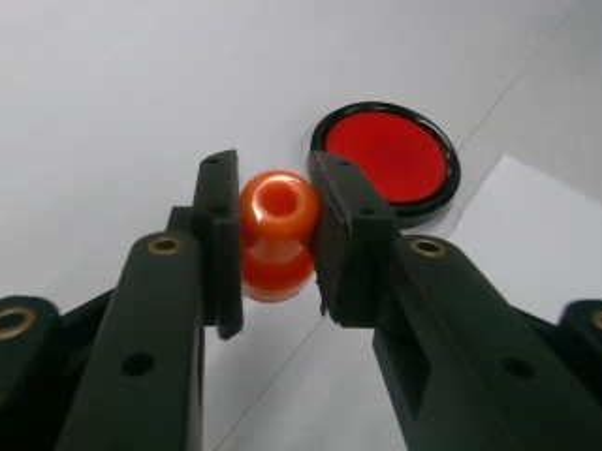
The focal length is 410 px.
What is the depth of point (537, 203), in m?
0.19
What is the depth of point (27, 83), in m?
0.22
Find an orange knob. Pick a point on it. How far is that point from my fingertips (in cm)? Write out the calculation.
Where the fingertips would meet: at (264, 207), depth ≈ 10.8 cm
Orange knob: at (277, 196), depth ≈ 10.5 cm
Forward = object depth − fingertip depth = 10.5 − 10.8 = -0.3 cm
Right of the fingertips ≈ 0.3 cm
Down from the fingertips ≈ -0.3 cm
Total distance = √(forward² + right² + down²) = √((-0.3)² + 0.3² + (-0.3)²) = 0.5 cm
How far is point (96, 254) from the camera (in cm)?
16.6
